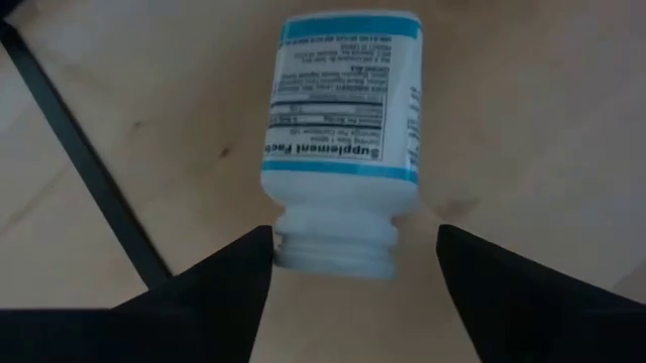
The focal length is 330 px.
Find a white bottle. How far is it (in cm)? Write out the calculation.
Pixel: (339, 162)
Endpoints: (266, 140), (418, 145)
Size in pixels = sqrt((418 - 266)^2 + (145 - 140)^2) = 152 px
Physical size: about 4.5 cm
Distance = focal length * physical size / size in pixels = 330 * 4.5 / 152 = 9.8 cm
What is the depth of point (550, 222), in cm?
11.4
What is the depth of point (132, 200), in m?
0.152
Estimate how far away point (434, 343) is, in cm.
11.5
